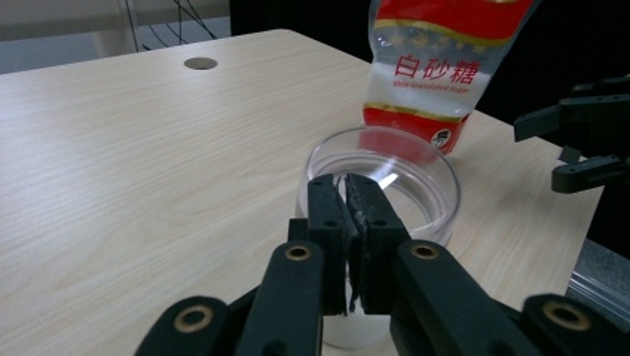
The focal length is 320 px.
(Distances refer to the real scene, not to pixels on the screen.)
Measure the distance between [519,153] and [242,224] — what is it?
357 millimetres

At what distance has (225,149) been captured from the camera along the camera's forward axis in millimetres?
330

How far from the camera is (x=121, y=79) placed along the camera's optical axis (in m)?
0.419

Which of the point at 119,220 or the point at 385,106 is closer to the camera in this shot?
the point at 119,220

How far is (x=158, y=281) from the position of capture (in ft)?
0.695

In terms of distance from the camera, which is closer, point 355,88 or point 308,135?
point 308,135

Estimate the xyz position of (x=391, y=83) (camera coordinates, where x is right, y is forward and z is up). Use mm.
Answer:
(71, 293, 85)

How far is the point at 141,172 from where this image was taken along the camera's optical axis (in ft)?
0.944

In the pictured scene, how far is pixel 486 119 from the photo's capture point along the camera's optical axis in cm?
46.6

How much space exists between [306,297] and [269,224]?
20.6 cm

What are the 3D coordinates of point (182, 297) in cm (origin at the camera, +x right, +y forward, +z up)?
(-8.5, 20.6, -7.7)

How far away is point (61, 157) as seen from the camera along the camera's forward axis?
0.288m

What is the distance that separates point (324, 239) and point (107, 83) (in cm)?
44.0

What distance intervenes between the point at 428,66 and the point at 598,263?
121.7 centimetres

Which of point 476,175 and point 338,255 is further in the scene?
point 476,175

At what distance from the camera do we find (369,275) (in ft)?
0.260

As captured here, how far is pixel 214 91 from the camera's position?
42.6cm

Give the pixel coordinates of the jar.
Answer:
(418,202)
